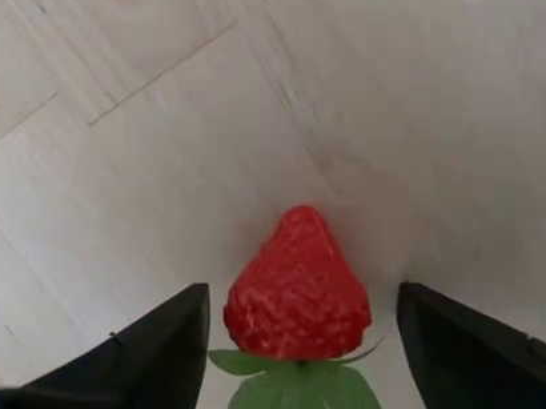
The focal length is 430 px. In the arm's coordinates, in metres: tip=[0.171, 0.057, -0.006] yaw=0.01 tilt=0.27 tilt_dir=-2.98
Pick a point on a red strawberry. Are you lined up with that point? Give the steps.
Red strawberry: at (296, 309)
Going straight down, the gripper lands at: (304, 299)
Gap right in the image ≈ 0.001 m
Gap up in the image ≈ 0.007 m (measured parallel to the ground, though from here the point appears below the landing spot)
Image right, in the arm's axes = (cos(yaw), sin(yaw)) = (cos(0.01), sin(0.01)) = (1.000, 0.010)
Image up, in the arm's axes = (-sin(yaw), cos(yaw)) = (-0.010, 1.000)
Move = gap right · image right + gap up · image up = 0.001 · (1.000, 0.010) + 0.007 · (-0.010, 1.000) = (0.001, 0.007) m
New position = tip + move = (0.171, 0.057) + (0.001, 0.007) = (0.172, 0.064) m
Length of the move = √(0.001² + 0.007²) = 0.007 m
Lined up (within 0.02 m)? 0.007 < 0.02, so yes
